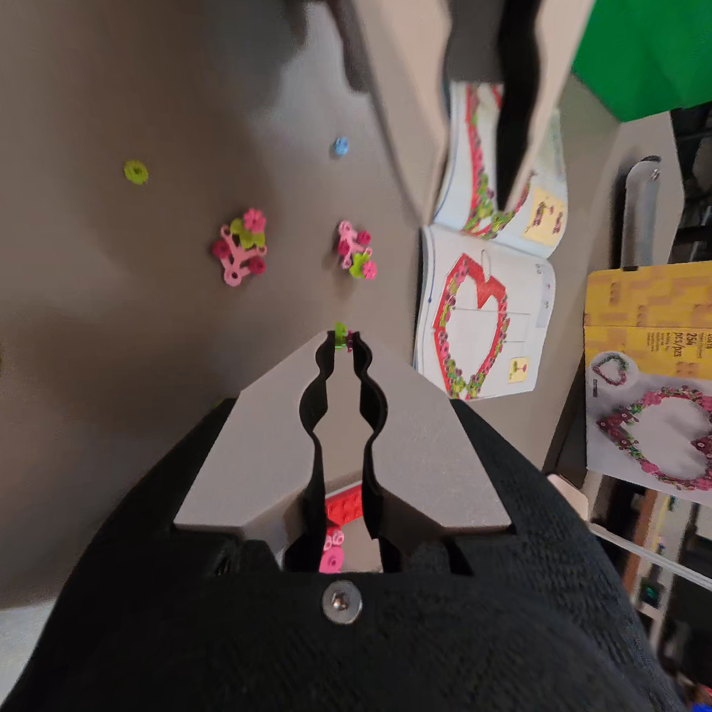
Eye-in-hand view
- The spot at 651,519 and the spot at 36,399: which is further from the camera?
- the spot at 651,519
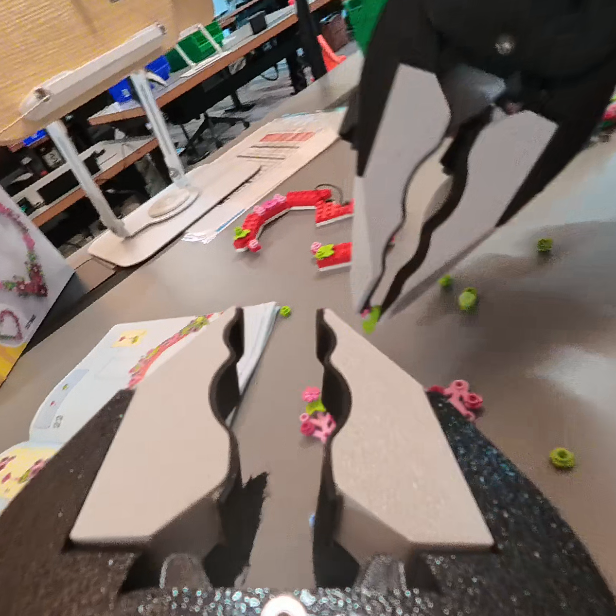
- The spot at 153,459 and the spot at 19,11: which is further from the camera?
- the spot at 19,11
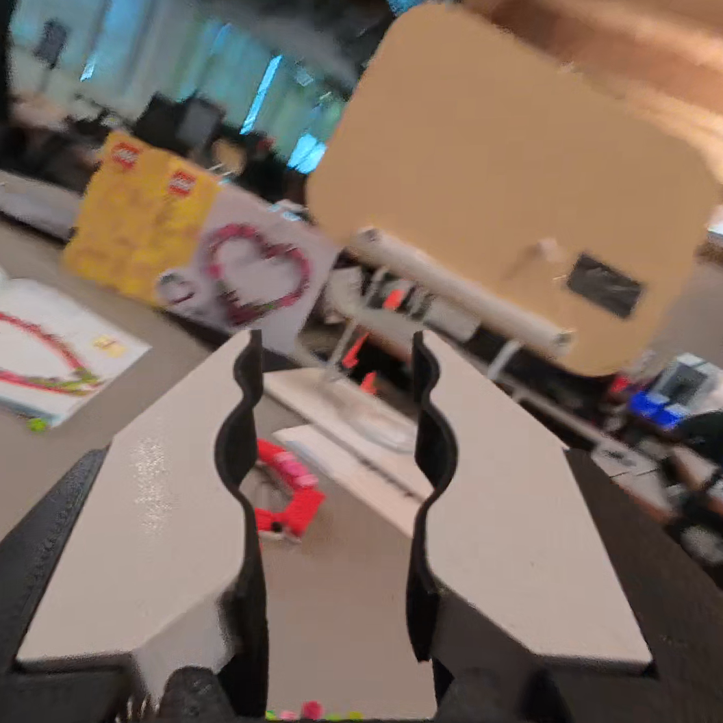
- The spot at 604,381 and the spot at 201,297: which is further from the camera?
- the spot at 604,381
